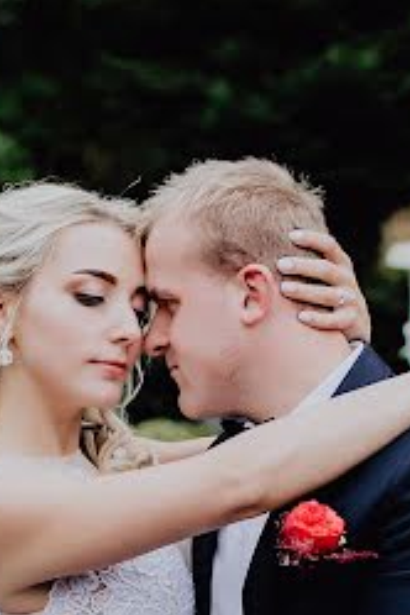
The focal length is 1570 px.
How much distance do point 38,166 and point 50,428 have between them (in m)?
13.8

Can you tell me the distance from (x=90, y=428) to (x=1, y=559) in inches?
23.7

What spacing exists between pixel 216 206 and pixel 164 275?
0.48 feet

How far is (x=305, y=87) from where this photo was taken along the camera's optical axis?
50.2 feet

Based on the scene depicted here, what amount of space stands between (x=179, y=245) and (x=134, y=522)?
44 centimetres

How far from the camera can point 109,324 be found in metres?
2.57

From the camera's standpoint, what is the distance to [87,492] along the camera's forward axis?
2.24m

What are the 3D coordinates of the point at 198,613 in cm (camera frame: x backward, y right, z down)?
(-259, -1, 50)

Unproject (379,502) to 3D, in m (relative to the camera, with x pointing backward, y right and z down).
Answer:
(-2.07, 0.23, 0.26)

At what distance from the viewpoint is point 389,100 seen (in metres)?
15.3

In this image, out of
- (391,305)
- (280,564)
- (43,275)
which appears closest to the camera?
(280,564)

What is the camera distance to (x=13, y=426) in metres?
2.67

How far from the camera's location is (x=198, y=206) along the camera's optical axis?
92.6 inches

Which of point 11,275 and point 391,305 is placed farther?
point 391,305

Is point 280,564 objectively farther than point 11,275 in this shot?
No

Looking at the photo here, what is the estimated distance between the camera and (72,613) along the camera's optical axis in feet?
8.16

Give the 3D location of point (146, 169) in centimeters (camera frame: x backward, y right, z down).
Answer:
(-1567, -58, -138)

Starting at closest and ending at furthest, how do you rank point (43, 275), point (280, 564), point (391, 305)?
point (280, 564) < point (43, 275) < point (391, 305)

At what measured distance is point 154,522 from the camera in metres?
2.17

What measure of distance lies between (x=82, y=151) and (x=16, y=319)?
14265mm

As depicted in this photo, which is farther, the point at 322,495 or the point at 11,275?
the point at 11,275

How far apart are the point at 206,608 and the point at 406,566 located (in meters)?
0.60

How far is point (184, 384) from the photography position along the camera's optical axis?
2.39 m
